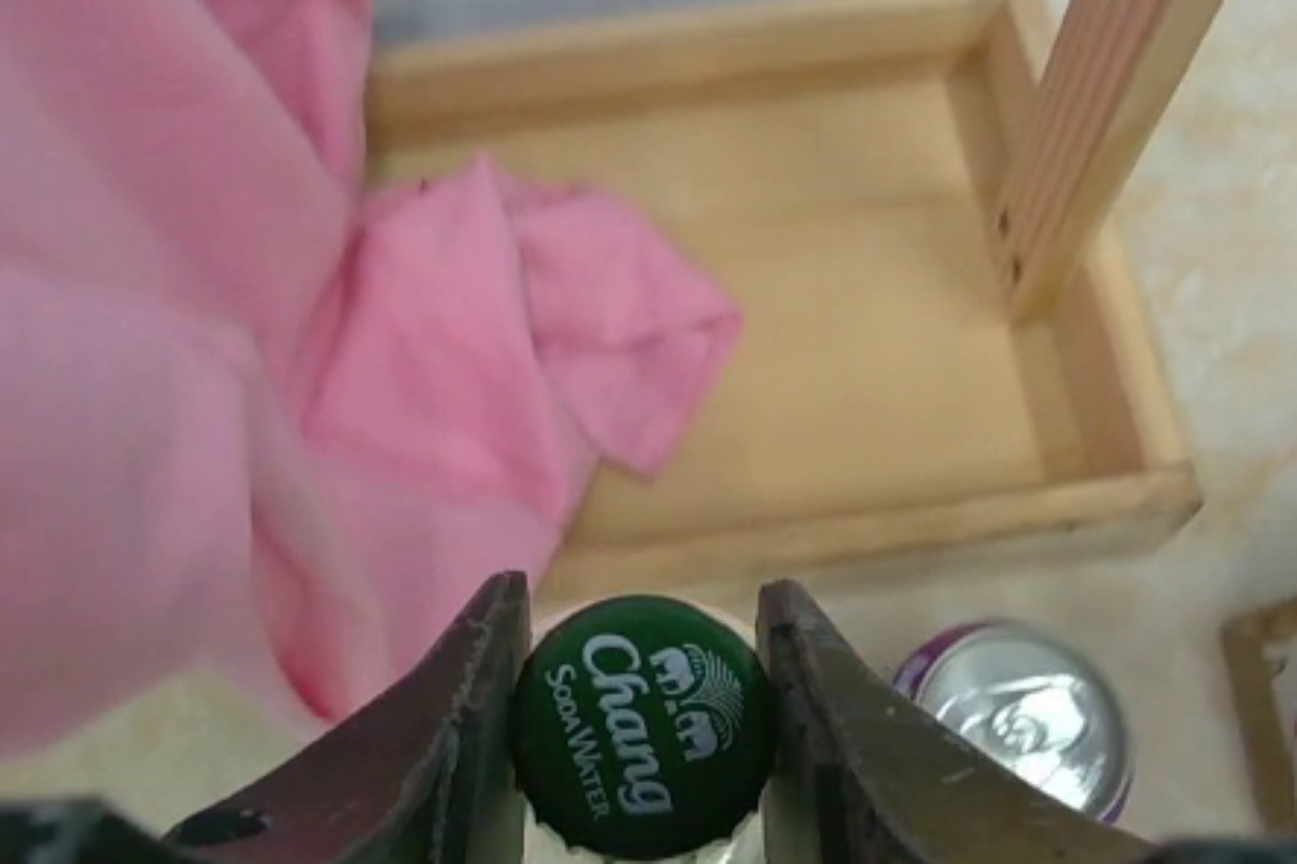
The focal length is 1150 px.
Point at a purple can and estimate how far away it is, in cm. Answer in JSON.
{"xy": [996, 680], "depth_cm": 29.2}
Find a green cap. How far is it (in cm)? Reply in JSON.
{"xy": [645, 701], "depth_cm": 10.2}
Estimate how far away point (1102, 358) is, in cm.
40.2
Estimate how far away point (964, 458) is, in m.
0.43
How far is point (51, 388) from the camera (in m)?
0.15
